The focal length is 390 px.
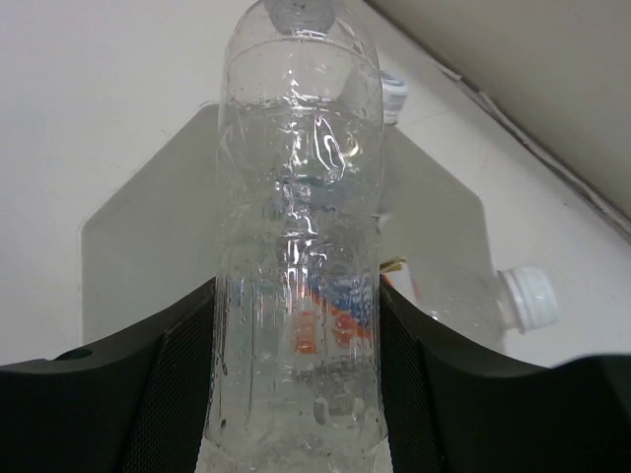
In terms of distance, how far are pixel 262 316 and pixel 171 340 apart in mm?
24

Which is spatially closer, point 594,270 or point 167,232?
point 167,232

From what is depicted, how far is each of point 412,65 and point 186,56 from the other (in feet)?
1.007

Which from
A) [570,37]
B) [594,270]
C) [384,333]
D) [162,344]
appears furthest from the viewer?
[594,270]

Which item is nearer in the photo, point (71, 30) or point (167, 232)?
point (167, 232)

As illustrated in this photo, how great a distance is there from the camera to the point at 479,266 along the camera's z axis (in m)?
0.208

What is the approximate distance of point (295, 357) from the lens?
10.3 cm

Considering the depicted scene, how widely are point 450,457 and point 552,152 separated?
23.73 inches

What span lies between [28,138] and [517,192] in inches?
24.89

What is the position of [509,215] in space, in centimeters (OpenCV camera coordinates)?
(26.6, -3.7, 52.7)

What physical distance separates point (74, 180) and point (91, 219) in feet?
1.107

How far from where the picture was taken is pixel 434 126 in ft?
1.741

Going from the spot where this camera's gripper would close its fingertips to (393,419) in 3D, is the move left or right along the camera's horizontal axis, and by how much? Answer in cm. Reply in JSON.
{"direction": "right", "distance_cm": 2.9}

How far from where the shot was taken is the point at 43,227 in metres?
0.445

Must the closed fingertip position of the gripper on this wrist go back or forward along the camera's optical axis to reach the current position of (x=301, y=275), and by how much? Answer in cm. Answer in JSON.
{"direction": "back", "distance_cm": 4.1}

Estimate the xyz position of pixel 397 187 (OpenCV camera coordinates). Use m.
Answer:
(0.046, -0.031, 0.216)

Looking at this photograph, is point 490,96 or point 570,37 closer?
point 570,37

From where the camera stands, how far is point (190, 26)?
0.505m

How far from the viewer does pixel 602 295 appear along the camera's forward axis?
52.9 centimetres

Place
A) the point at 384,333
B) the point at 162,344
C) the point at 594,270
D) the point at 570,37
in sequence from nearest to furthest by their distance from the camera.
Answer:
the point at 162,344, the point at 384,333, the point at 570,37, the point at 594,270

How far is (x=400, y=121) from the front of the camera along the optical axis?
524 mm

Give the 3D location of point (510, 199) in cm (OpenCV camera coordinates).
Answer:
(26.9, -5.9, 53.1)

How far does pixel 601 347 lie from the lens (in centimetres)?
51.7

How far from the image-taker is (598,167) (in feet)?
1.709

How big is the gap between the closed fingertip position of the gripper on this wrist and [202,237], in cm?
9.5

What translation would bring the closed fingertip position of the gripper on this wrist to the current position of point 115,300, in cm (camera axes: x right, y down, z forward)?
(-9.4, 1.2, 4.3)

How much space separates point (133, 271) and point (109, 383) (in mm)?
149
